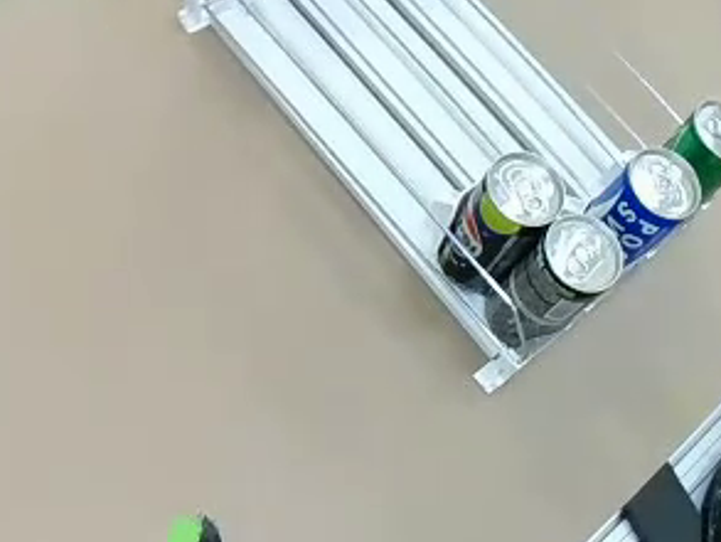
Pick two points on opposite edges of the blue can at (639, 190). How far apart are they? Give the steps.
True span ≈ 5.0 cm
Opposite edges: (621, 168), (671, 230)
Span in the image = √((671 - 621)² + (230 - 168)²) = 80 px
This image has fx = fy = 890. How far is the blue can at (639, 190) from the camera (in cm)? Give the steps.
Distance = focal length × true span / span in the image = 890 × 5.0 / 80 = 55.6 cm
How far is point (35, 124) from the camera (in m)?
0.611
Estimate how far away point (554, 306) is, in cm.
54.9
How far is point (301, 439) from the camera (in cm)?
57.1
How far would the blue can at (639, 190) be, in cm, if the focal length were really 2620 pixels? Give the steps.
Distance = focal length × true span / span in the image = 2620 × 5.0 / 80 = 163.8 cm
